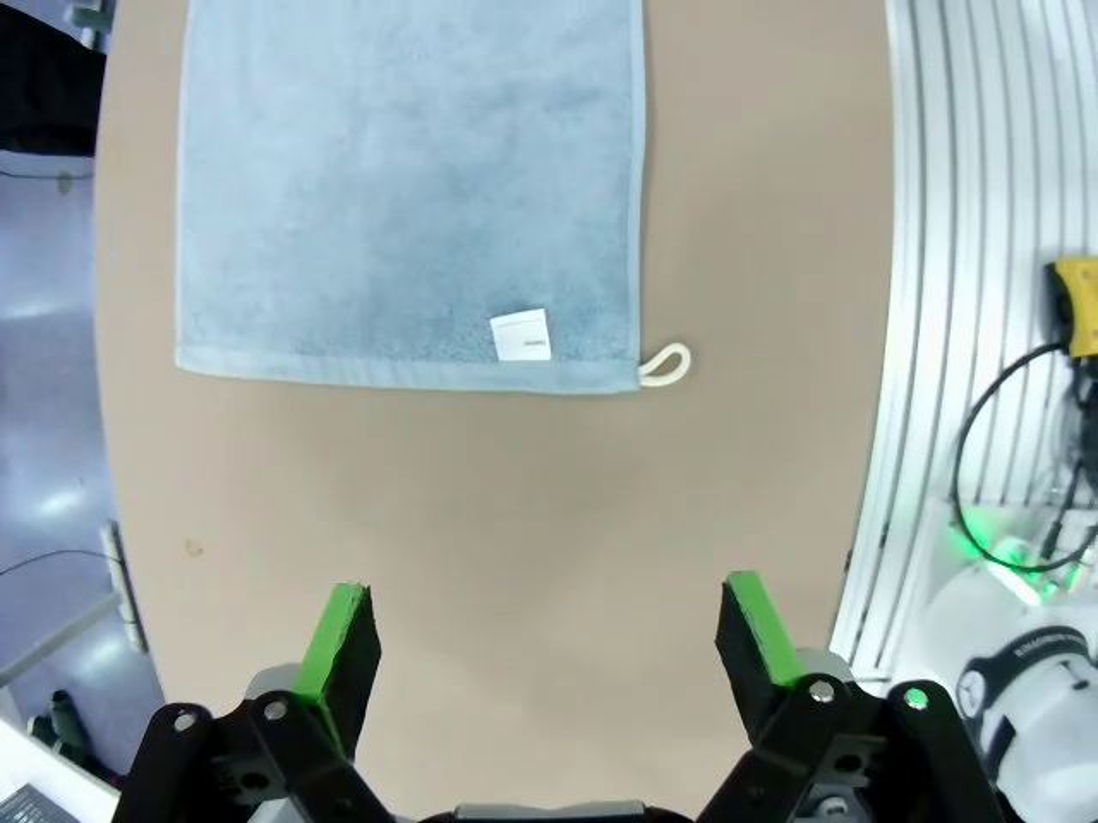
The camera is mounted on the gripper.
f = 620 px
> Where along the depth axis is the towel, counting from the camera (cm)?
approximately 35.3 centimeters
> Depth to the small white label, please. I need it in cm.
approximately 36.6 centimeters
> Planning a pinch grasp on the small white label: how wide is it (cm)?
approximately 3.2 centimeters
